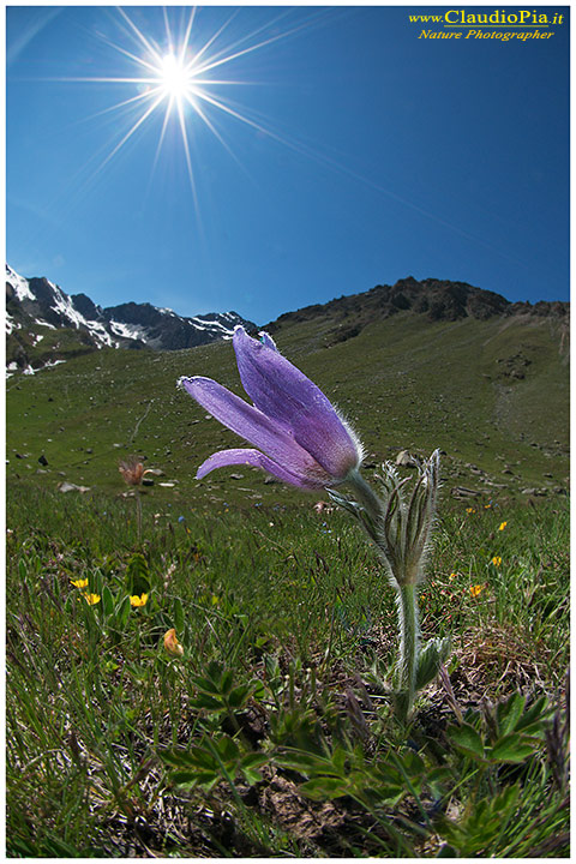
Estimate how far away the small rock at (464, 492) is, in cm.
629.4
